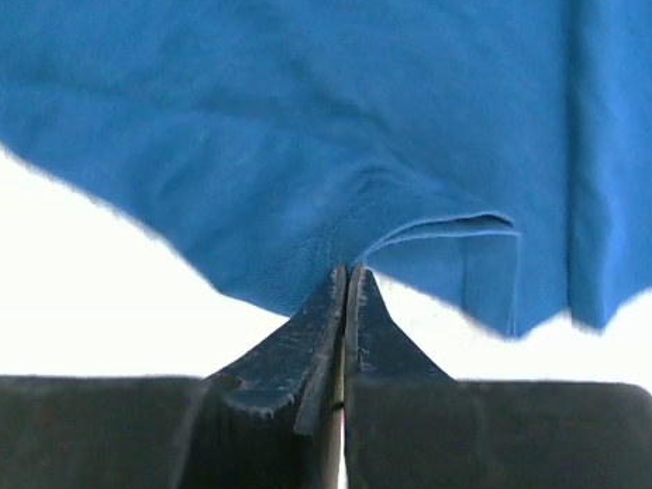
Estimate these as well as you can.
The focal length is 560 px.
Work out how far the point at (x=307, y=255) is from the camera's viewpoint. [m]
0.241 meters
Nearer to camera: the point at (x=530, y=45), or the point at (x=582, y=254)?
The point at (x=530, y=45)
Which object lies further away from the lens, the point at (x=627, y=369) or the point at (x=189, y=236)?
The point at (x=627, y=369)
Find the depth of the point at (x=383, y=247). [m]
0.264 meters
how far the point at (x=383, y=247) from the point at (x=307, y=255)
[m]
0.042 meters
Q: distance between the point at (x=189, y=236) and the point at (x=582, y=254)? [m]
0.196 meters
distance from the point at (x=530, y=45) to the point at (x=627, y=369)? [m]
0.227 meters
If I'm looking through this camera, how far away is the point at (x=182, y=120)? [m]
0.220 meters
